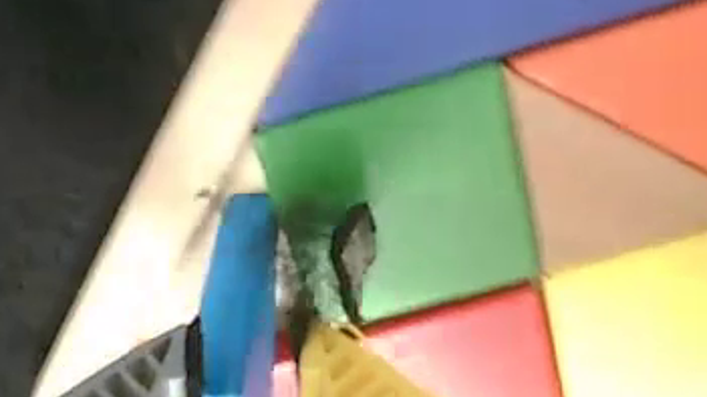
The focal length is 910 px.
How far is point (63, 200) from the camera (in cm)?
14.0
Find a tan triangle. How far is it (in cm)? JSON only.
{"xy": [609, 194], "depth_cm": 13.1}
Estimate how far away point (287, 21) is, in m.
0.120
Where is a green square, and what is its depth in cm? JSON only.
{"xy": [423, 154], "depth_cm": 12.8}
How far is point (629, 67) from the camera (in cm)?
12.2
